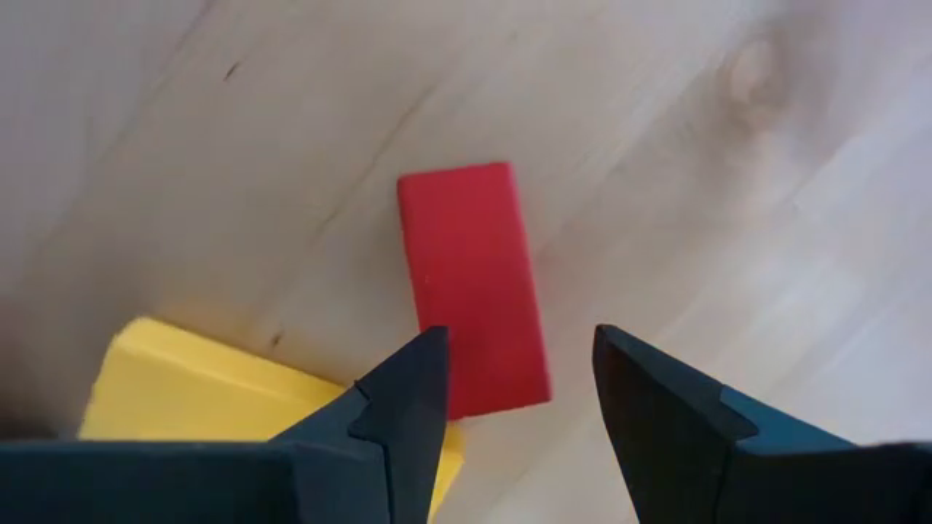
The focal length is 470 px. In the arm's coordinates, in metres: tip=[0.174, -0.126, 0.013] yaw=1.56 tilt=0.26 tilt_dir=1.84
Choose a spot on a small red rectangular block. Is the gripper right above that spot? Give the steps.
Small red rectangular block: at (474, 286)
Where the gripper would land: (495, 323)
Error right in the picture: about -0.004 m
Error up in the picture: about 0.009 m
Picture right, in the arm's axes = (cos(yaw), sin(yaw)) = (cos(1.56), sin(1.56)) = (0.011, 1.000)
Picture up, in the arm's axes = (-sin(yaw), cos(yaw)) = (-1.000, 0.011)
Move = error right * picture right + error up * picture up = -0.004 * (0.011, 1.000) + 0.009 * (-1.000, 0.011) = (-0.009, -0.004) m
Goal = tip + move = (0.174, -0.126) + (-0.009, -0.004) = (0.165, -0.130) m
Distance to move = sqrt((-0.009)^2 + (-0.004)^2) = 0.010 m
Lined up (within 0.02 m)? 0.010 < 0.02, so yes
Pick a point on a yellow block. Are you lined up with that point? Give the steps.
Yellow block: at (191, 393)
Where the gripper would land: (495, 323)
Error right in the picture: about -0.079 m
Error up in the picture: about -0.019 m
Picture right, in the arm's axes = (cos(yaw), sin(yaw)) = (cos(1.56), sin(1.56)) = (0.011, 1.000)
Picture up, in the arm's axes = (-sin(yaw), cos(yaw)) = (-1.000, 0.011)
Move = error right * picture right + error up * picture up = -0.079 * (0.011, 1.000) + (-0.019) * (-1.000, 0.011) = (0.018, -0.079) m
Goal = tip + move = (0.174, -0.126) + (0.018, -0.079) = (0.192, -0.205) m
Distance to move = sqrt(0.018^2 + (-0.079)^2) = 0.081 m
Lined up (within 0.02 m)? 0.081 >= 0.02, so no
